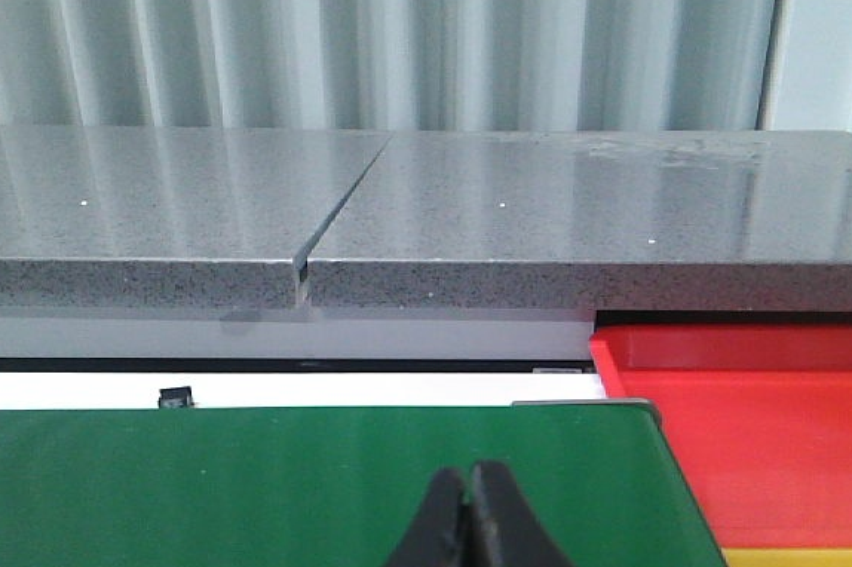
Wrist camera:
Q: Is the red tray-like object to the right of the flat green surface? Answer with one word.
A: Yes
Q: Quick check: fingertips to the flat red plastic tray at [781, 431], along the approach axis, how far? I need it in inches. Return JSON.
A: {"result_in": 13.2}
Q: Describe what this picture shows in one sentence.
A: A dark gripper points over a flat green surface beside a red tray-like object, with speckled grey stone slabs and a pale ridged backdrop behind.
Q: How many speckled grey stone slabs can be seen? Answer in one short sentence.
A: There are two speckled grey stone slabs.
